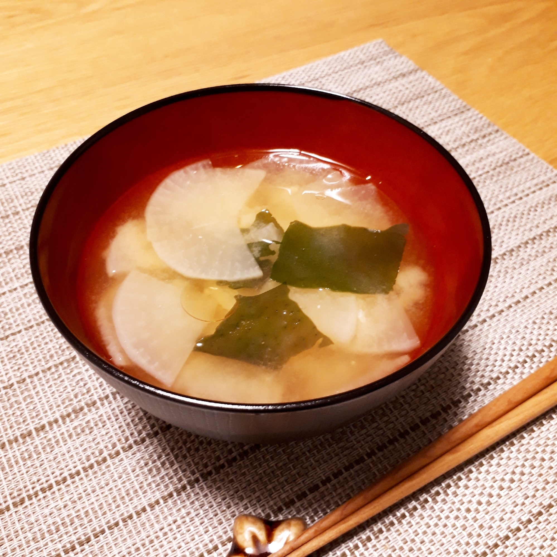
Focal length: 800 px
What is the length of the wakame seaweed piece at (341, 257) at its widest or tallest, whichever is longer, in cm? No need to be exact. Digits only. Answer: 4
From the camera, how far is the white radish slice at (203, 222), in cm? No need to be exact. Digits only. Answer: 24
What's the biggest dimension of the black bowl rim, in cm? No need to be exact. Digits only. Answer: 11
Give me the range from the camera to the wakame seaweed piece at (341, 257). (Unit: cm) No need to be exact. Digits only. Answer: 23
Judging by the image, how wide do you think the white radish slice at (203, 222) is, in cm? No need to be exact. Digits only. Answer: 3
